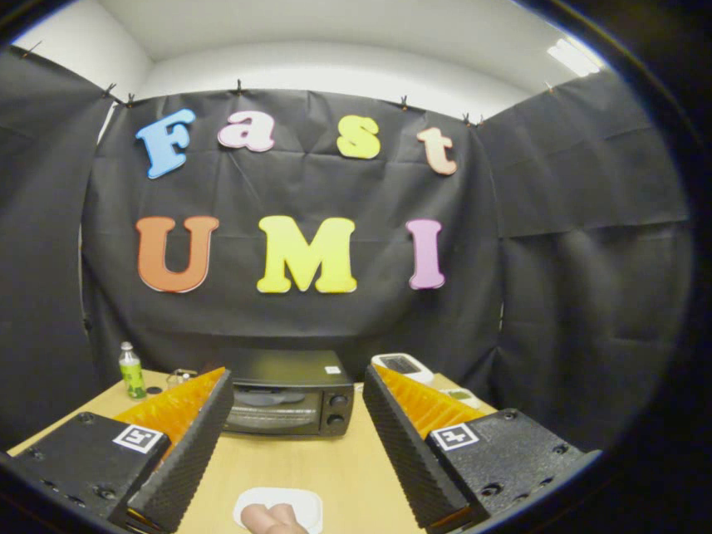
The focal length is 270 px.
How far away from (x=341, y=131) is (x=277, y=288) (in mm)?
828

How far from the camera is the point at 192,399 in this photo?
0.299ft

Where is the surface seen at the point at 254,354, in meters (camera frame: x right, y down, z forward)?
(-0.251, 0.259, 0.628)

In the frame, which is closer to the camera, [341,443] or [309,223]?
[341,443]

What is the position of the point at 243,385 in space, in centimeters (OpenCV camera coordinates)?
(-20.8, 26.7, 44.6)

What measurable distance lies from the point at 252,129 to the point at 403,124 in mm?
730

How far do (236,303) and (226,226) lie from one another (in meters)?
0.320

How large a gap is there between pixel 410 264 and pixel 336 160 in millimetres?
562

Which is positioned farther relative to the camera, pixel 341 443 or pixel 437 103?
pixel 437 103

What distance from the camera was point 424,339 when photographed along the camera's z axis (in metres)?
1.057

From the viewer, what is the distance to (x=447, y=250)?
43.63 inches

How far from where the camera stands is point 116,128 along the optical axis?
0.699 metres

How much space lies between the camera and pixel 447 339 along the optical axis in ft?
3.570

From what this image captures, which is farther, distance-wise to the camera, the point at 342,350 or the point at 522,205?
the point at 522,205

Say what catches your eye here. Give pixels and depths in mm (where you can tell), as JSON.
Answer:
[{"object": "black toaster oven", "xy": [285, 411], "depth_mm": 479}, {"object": "small white plate", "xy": [304, 502]}, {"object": "wooden table", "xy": [292, 466], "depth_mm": 397}, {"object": "small green bottle", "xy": [131, 371], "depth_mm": 474}]

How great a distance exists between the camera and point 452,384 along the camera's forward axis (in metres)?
0.828

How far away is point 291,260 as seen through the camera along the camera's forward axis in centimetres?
93.5

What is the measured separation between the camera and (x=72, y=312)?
0.552m
